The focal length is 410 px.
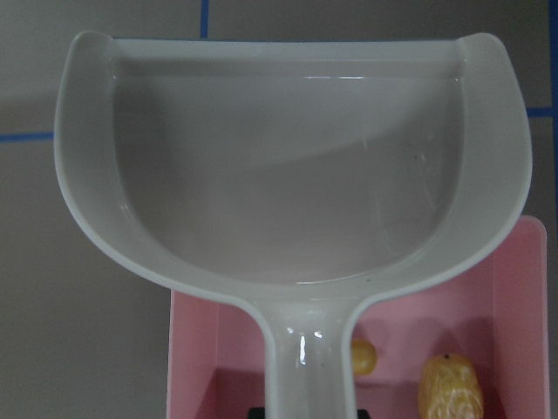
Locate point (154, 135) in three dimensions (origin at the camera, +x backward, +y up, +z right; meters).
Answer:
(-0.223, 0.042, -0.068)

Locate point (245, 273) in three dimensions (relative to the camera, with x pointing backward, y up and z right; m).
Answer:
(-0.199, -0.030, -0.017)

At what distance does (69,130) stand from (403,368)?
38.7cm

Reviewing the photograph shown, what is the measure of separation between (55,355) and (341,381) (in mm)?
500

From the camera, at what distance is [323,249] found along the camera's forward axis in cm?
20.3

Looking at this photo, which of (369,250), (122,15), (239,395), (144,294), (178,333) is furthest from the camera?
(122,15)

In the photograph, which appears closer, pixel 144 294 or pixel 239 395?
pixel 239 395

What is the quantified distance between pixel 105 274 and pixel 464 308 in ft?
1.383

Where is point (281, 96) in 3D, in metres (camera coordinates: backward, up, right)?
(-0.220, 0.062, 0.001)

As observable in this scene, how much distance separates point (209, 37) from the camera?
0.508 meters

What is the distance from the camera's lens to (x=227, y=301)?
0.520 ft

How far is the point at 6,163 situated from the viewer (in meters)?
0.556

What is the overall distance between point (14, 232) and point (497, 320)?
599 millimetres

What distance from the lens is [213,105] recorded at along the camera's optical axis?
22.3cm

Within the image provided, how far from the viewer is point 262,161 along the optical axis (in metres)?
0.220

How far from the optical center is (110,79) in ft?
0.739

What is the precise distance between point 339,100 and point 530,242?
0.232 m

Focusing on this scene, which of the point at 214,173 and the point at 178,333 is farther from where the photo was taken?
the point at 178,333

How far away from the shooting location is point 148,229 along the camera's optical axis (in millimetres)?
206

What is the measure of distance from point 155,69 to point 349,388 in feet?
0.616

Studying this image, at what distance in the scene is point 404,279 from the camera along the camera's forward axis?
0.174 meters

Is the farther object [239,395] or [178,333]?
[239,395]

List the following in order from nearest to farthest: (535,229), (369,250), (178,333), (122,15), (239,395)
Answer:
(369,250)
(535,229)
(178,333)
(239,395)
(122,15)
